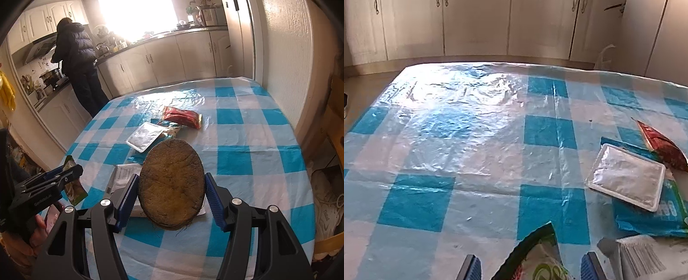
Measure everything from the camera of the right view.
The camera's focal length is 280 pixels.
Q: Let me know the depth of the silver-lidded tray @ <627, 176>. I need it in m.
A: 0.216
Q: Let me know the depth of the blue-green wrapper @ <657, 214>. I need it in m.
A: 0.196
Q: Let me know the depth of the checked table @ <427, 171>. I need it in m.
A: 0.240
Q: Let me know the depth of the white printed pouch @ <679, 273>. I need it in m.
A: 0.149
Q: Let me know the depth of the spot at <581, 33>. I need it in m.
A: 1.642
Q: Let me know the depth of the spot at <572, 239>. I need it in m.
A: 0.191
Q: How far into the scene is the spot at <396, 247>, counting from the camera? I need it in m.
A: 0.176
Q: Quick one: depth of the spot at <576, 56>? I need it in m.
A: 1.742
